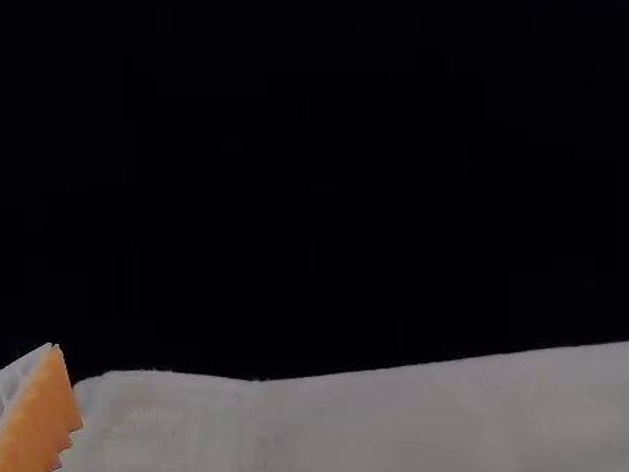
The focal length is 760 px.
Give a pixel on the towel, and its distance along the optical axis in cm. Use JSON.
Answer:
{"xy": [373, 464], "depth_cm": 30.4}

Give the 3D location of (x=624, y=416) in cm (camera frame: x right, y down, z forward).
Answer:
(15.0, 8.8, 33.5)

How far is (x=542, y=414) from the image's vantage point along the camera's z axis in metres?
0.330

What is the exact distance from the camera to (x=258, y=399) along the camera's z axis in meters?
0.315

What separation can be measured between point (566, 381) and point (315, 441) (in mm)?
127

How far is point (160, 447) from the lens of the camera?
29.3 centimetres

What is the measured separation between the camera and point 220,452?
0.296 metres

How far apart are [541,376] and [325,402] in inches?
4.18

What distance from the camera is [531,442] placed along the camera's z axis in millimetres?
320

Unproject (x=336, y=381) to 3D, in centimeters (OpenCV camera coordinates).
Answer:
(0.9, 6.4, 32.7)

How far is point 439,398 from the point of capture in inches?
12.93

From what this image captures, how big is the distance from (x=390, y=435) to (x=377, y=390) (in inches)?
0.89

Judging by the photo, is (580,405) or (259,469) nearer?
(259,469)

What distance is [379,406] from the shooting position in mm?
321

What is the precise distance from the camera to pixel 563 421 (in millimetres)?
329

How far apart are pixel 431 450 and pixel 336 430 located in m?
0.042

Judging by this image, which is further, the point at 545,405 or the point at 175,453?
the point at 545,405

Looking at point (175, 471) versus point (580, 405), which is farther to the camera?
point (580, 405)
